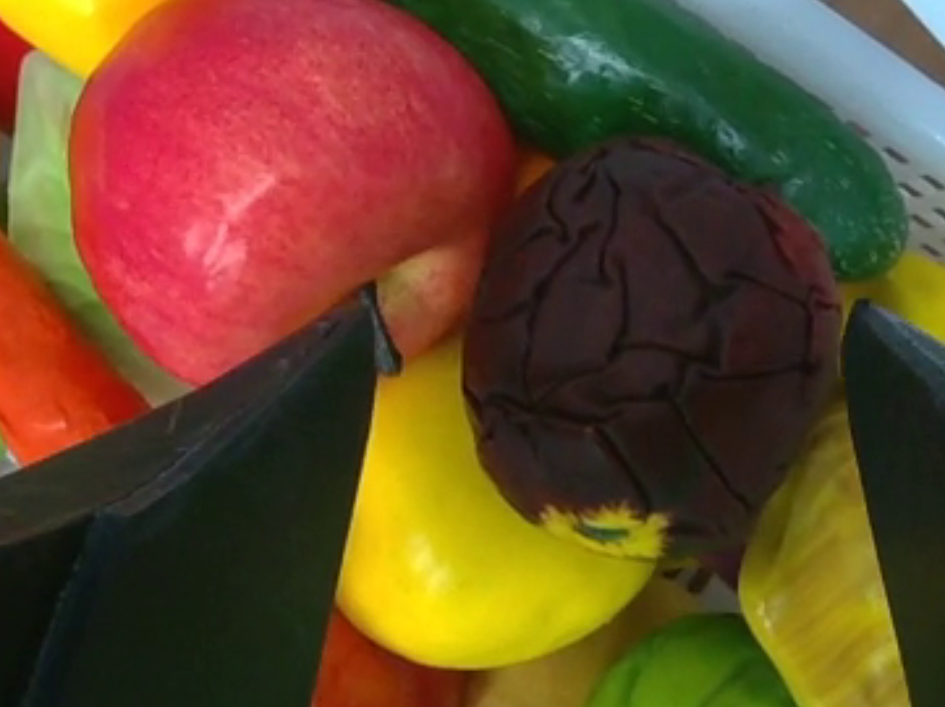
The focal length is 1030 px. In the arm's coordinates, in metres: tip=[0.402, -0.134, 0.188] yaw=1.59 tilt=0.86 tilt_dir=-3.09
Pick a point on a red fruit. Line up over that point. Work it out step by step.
Red fruit: pixel (289, 147)
Where the gripper would land: (607, 323)
Error right in the picture: about -0.050 m
Error up in the picture: about 0.026 m
Picture right, in the arm's axes = (cos(yaw), sin(yaw)) = (cos(1.59), sin(1.59)) = (-0.019, 1.000)
Picture up, in the arm's axes = (-sin(yaw), cos(yaw)) = (-1.000, -0.019)
Move = error right * picture right + error up * picture up = -0.050 * (-0.019, 1.000) + 0.026 * (-1.000, -0.019) = (-0.025, -0.050) m
Target = tip + move = (0.402, -0.134) + (-0.025, -0.050) = (0.377, -0.184) m
Length of the move = sqrt((-0.025)^2 + (-0.050)^2) = 0.056 m
Already lined up (within 0.02 m)? 0.056 >= 0.02, so no
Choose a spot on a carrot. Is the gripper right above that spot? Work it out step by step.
Carrot: pixel (45, 383)
Where the gripper would land: (607, 323)
Error right in the picture: about -0.108 m
Error up in the picture: about -0.018 m
Picture right, in the arm's axes = (cos(yaw), sin(yaw)) = (cos(1.59), sin(1.59)) = (-0.019, 1.000)
Picture up, in the arm's axes = (-sin(yaw), cos(yaw)) = (-1.000, -0.019)
Move = error right * picture right + error up * picture up = -0.108 * (-0.019, 1.000) + (-0.018) * (-1.000, -0.019) = (0.020, -0.108) m
Target = tip + move = (0.402, -0.134) + (0.020, -0.108) = (0.422, -0.242) m
Length of the move = sqrt(0.020^2 + (-0.108)^2) = 0.110 m
Lined up (within 0.02 m)? 0.110 >= 0.02, so no
